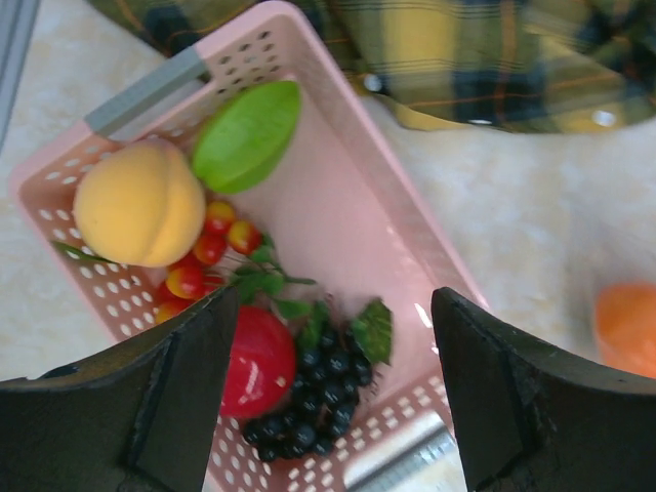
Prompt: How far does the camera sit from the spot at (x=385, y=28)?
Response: 0.284 m

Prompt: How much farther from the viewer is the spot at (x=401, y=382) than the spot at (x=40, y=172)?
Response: 0.091 m

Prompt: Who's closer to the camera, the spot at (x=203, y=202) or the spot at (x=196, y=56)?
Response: the spot at (x=196, y=56)

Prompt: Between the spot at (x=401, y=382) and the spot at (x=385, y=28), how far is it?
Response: 0.274 m

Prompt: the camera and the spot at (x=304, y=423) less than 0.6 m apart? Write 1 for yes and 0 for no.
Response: 1

